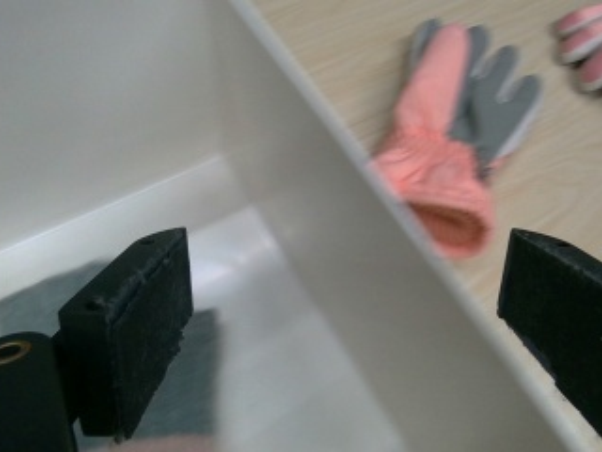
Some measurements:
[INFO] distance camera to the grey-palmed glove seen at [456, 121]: 0.289 metres
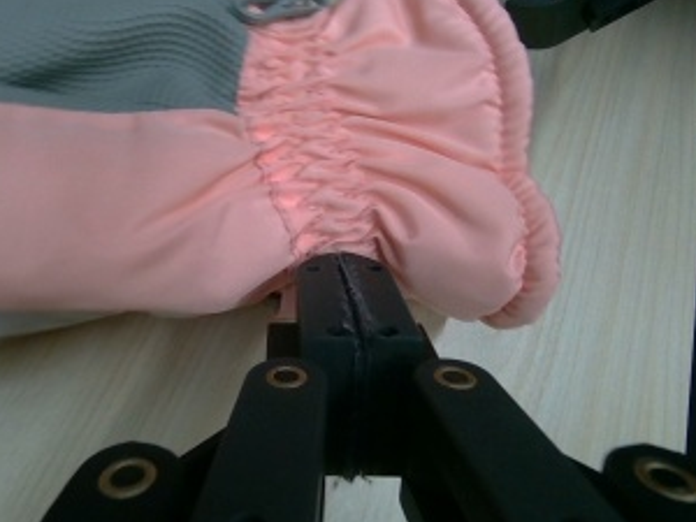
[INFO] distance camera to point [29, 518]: 0.099 metres
